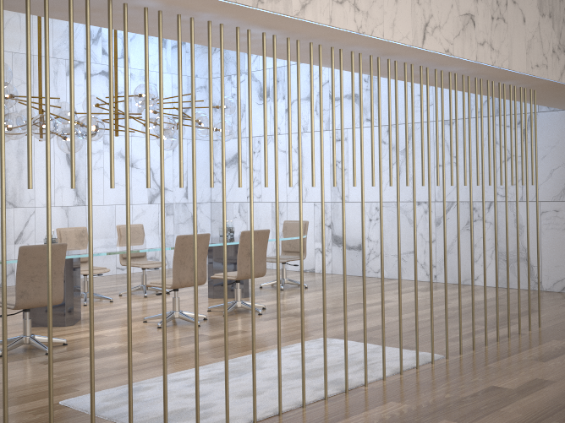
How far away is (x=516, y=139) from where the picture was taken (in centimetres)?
754

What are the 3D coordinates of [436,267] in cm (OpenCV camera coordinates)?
(237, 86, 1183)

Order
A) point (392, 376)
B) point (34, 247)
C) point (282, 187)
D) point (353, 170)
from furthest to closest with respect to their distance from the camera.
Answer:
1. point (282, 187)
2. point (34, 247)
3. point (392, 376)
4. point (353, 170)

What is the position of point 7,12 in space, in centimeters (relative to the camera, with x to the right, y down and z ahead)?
(-439, -318, 1160)

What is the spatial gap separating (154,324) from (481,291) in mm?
4895

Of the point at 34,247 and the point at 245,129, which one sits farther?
the point at 245,129

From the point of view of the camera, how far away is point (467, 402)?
205 inches

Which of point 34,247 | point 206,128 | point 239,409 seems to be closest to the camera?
point 239,409

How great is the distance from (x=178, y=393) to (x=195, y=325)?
1209mm

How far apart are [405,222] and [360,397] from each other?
709 cm

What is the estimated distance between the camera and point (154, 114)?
9.16 m

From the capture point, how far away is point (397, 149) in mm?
5913

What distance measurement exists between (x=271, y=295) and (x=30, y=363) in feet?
15.2

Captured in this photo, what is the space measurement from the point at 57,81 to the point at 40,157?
52.8 inches

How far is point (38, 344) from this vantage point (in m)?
6.76

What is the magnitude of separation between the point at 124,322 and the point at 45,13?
536cm

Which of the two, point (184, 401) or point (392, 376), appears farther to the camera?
point (392, 376)

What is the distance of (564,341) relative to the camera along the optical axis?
724cm

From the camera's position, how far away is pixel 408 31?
552 cm

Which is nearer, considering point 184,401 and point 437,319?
point 184,401

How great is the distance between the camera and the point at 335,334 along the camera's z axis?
24.9 ft

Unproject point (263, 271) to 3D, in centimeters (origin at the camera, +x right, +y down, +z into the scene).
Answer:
(-23, 72, 903)

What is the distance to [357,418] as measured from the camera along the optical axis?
190 inches
